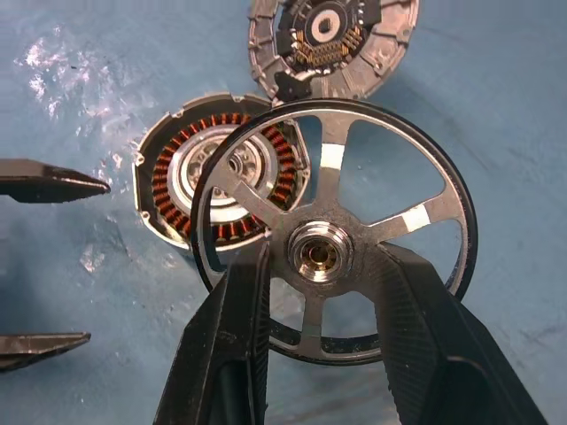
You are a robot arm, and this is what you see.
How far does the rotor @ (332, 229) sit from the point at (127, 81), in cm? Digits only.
24.0
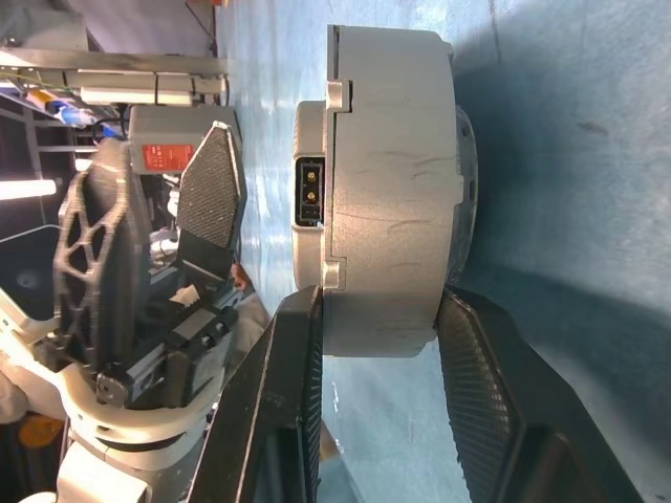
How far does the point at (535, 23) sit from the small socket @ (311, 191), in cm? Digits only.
6.8
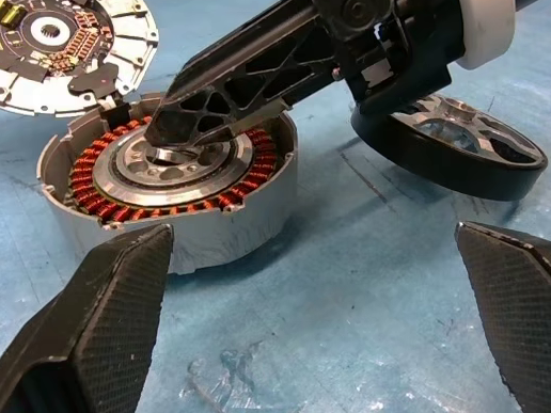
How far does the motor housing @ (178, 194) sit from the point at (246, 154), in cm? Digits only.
3.1
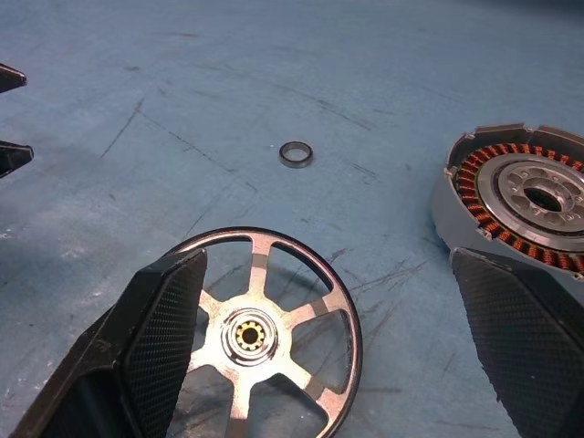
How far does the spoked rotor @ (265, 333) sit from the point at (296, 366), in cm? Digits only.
1.6
